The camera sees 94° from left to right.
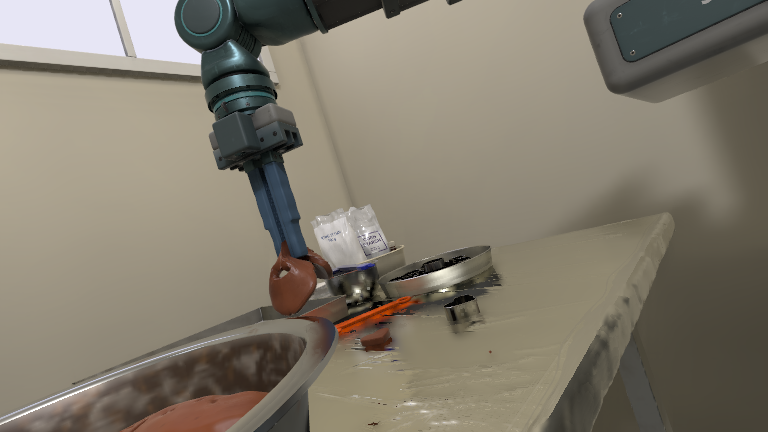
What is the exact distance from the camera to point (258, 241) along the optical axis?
109.0 cm

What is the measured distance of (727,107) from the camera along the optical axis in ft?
2.137

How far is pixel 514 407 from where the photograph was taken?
0.210 meters

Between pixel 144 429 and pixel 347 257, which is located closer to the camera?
pixel 144 429

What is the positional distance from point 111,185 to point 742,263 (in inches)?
53.44

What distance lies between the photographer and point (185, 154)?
1.007 metres

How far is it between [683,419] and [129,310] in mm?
1268

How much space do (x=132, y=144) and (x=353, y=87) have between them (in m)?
0.689

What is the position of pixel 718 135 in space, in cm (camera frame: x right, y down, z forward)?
(61.9, -14.9, 66.6)

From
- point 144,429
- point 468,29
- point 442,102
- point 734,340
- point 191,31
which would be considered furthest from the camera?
point 442,102

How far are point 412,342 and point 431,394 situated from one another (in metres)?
0.122

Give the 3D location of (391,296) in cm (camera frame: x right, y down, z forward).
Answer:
(1.3, 14.3, 64.1)

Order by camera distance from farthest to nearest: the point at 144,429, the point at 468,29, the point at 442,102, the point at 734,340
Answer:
1. the point at 442,102
2. the point at 468,29
3. the point at 734,340
4. the point at 144,429

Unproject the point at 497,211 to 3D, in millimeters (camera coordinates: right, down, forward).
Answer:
(311, -12, 988)

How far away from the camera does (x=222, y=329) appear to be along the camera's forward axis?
803 millimetres

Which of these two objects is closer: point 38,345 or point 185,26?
point 185,26

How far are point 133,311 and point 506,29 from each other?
111.5cm

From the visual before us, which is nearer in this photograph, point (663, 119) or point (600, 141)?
point (663, 119)

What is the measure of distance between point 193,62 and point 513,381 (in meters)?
1.214

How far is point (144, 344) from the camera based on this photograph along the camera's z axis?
0.839m

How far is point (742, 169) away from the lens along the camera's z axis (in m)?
0.654

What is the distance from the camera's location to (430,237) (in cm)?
116.1

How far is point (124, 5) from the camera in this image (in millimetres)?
988
